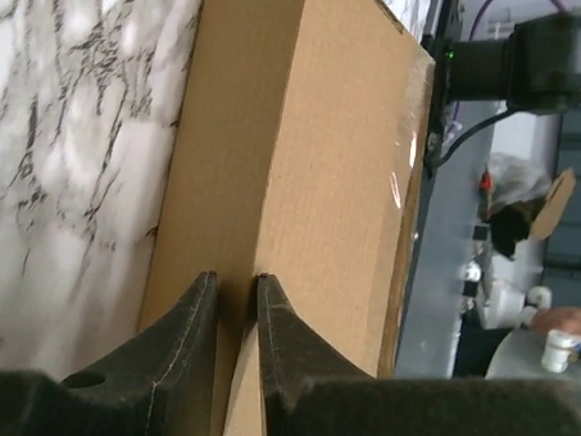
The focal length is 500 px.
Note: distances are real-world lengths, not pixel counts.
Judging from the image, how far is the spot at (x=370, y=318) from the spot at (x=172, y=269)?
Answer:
83 millimetres
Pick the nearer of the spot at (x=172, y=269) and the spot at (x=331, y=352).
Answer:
the spot at (x=331, y=352)
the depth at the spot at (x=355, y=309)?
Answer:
193 millimetres
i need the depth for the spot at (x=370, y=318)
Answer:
202 millimetres
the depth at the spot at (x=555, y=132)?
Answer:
2510 millimetres
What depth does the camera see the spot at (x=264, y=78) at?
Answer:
157 millimetres
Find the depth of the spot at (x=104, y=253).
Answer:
154 millimetres
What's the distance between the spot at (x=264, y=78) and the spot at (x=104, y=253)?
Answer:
74 millimetres
